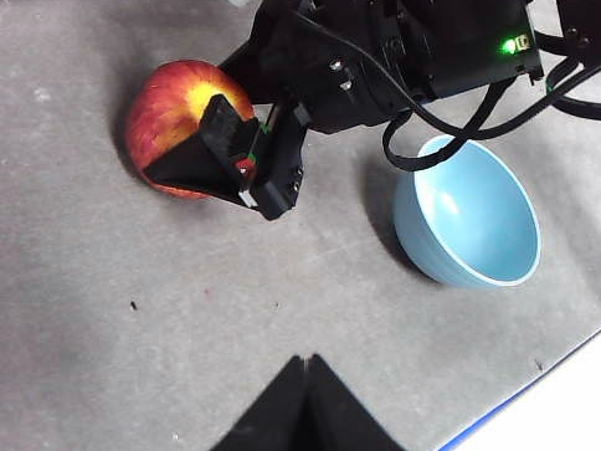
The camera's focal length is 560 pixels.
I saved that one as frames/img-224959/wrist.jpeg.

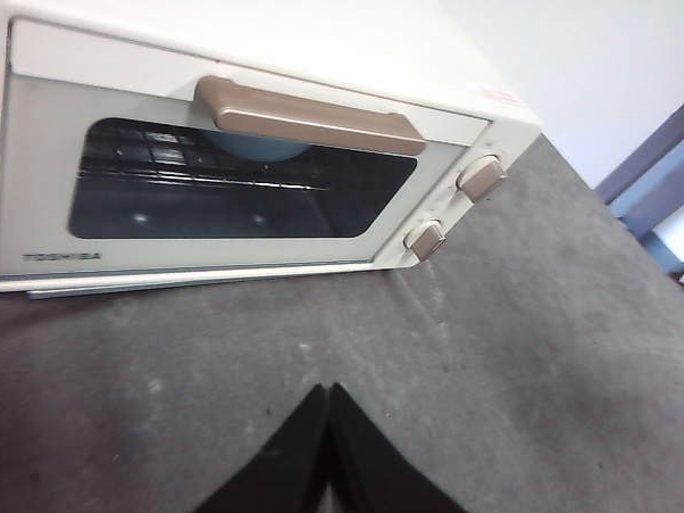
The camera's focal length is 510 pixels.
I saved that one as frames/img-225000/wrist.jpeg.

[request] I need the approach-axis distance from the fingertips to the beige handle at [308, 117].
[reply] 6 inches
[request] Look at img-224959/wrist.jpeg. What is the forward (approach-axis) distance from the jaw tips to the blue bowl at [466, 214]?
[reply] 14 inches
